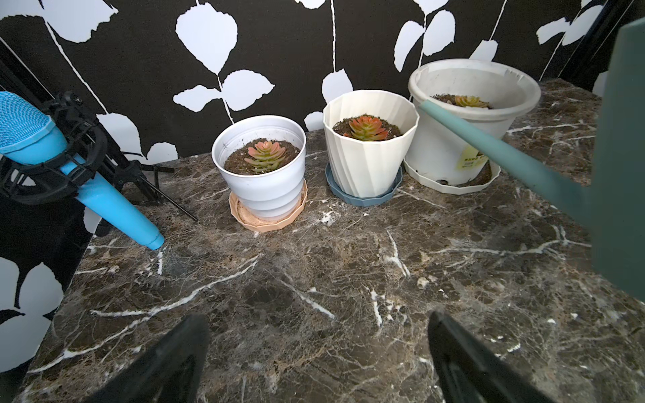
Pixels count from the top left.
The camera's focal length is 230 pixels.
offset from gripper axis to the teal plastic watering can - right: 214 millimetres, then up: 2 millimetres
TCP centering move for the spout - right: 205 millimetres, then up: 6 millimetres
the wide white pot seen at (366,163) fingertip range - 246 millimetres
